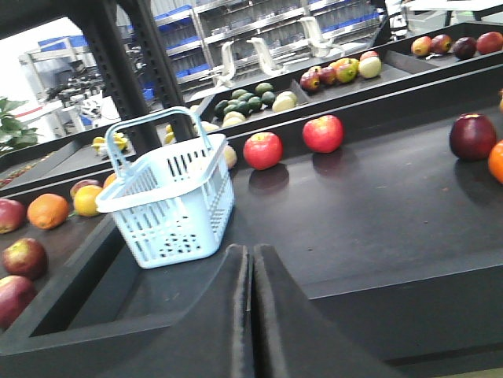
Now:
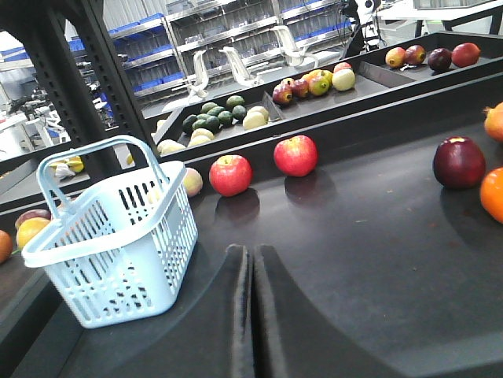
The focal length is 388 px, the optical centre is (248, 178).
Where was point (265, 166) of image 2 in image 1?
[293, 144]
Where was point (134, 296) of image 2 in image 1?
[185, 240]
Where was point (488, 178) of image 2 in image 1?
[496, 147]
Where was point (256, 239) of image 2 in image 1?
[287, 202]
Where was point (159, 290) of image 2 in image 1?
[206, 236]
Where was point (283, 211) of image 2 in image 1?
[310, 181]
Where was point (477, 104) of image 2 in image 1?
[496, 88]
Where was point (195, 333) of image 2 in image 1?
on the gripper
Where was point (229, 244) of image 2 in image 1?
[262, 207]
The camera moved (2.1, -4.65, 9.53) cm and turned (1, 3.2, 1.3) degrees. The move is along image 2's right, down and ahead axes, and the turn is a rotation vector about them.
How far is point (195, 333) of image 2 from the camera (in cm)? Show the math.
Same point in image 1: it moves with the camera, so can't triangulate
Depth by eye ≈ 7.1 cm
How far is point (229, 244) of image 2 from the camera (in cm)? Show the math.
Same point in image 1: (262, 207)
Lens distortion: small
Without the rotation = (262, 207) rotated by (-1, -3.2, -1.3) degrees = (241, 214)
Disparity in y = 214 - 244 = -30 px
Pixels from centre = 214 - 178 = 36 px
Depth = (focal length * move down - pixels from centre * move ahead) / disparity = (388 * (-4.65) - 36 * 9.53) / (-30) = (-1804.2 - 343.08) / (-30) = -2147.28 / (-30) = 71.6 cm
